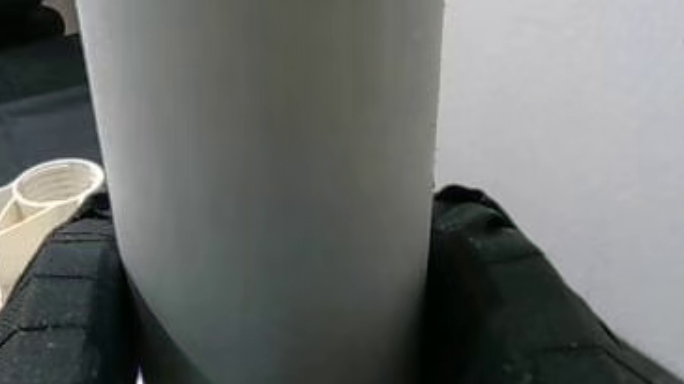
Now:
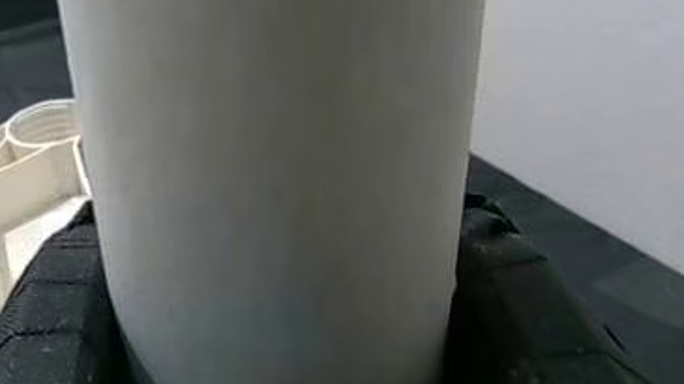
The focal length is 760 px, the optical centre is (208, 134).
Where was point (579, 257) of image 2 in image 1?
hidden
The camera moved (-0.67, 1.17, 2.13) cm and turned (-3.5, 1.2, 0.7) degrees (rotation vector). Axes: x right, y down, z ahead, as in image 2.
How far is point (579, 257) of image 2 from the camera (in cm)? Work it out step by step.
In image 1: hidden, so can't triangulate
Depth by eye ≈ 32.6 cm
